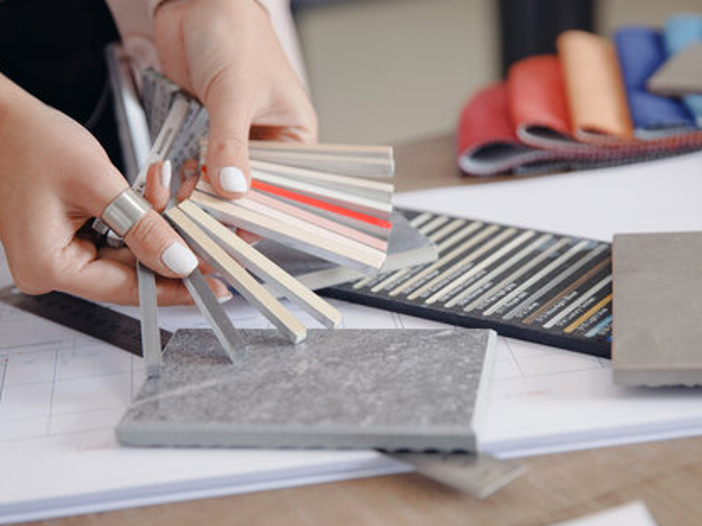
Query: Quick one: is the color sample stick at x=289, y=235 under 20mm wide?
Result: yep
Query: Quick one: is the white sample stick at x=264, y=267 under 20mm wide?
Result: yep
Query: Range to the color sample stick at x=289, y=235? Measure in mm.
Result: I'd say 581mm.
